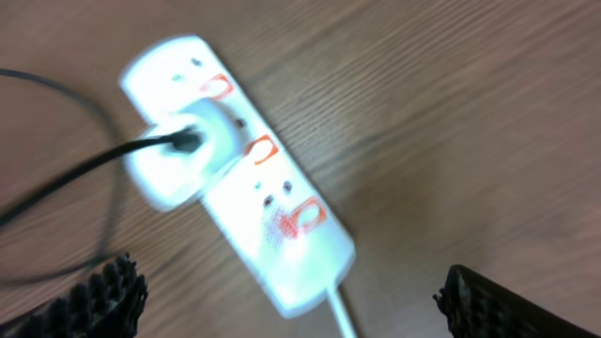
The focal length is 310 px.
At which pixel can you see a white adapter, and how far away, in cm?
(179,160), 18.3 cm

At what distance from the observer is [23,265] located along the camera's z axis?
0.264m

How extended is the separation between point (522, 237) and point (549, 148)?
63mm

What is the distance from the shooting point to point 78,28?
10.05 inches

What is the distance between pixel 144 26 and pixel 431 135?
0.241 m

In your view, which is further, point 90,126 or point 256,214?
point 90,126

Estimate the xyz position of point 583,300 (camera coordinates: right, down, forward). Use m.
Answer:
(0.193, 0.090, 0.204)

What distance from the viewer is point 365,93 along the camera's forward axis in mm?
223

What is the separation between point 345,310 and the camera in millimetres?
226

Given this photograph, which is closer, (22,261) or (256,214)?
(256,214)

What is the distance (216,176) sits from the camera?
0.198 m

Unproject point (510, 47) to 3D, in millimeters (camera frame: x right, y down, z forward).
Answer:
(147, -83, 209)

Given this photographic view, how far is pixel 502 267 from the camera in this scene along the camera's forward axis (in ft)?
0.692

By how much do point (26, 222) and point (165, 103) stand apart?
176mm

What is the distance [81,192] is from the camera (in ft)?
0.840

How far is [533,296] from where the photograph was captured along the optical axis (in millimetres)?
208

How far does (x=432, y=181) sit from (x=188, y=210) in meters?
0.187
